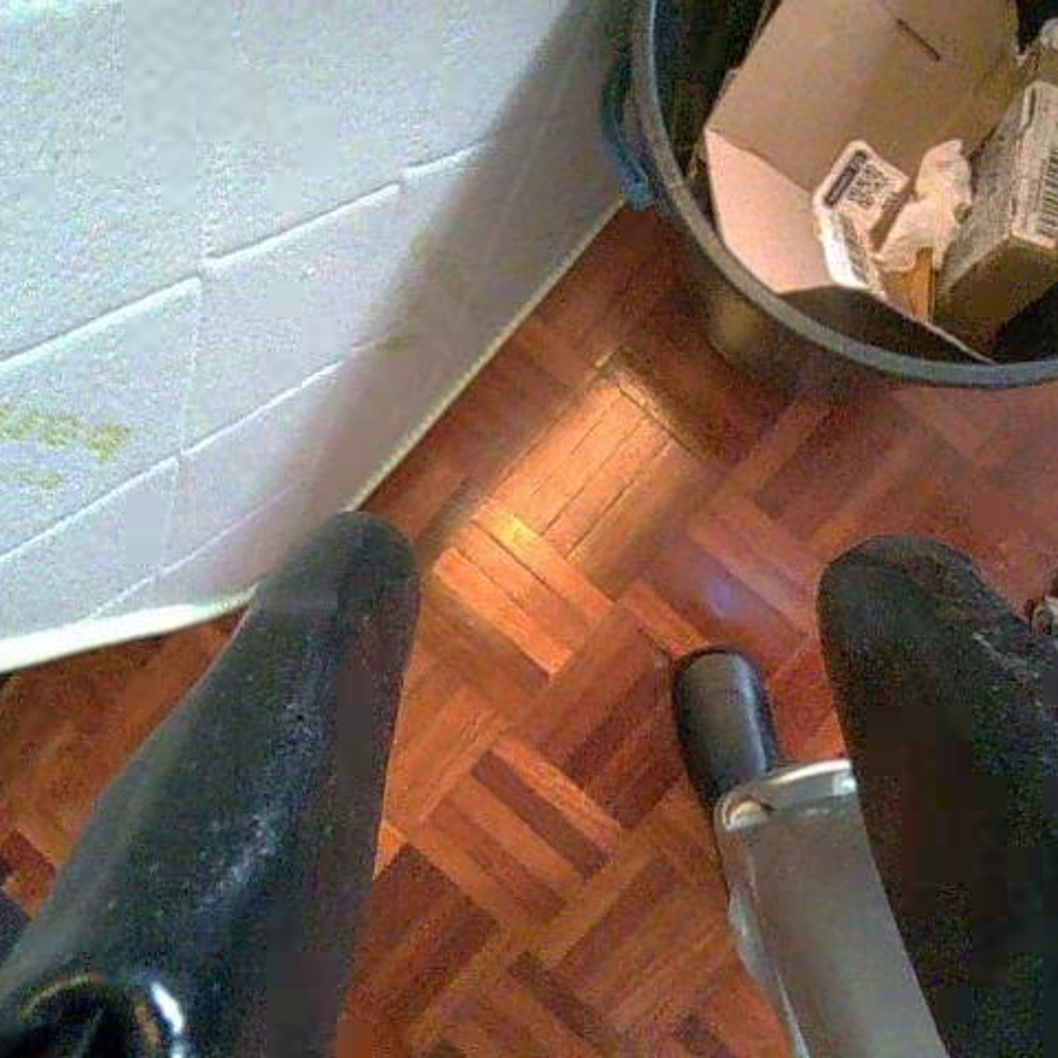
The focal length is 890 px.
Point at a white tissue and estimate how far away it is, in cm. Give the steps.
Position in the image: (929, 221)
Endpoints: (906, 270), (962, 148)
Apparent span = √((962 − 906)² + (270 − 148)²) = 134 px
Physical span ≈ 7.3 cm
Depth = focal length × physical span / apparent span = 890 × 7.3 / 134 = 48.5 cm
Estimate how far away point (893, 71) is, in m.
0.477
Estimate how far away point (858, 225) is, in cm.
52.3
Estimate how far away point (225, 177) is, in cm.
30.0
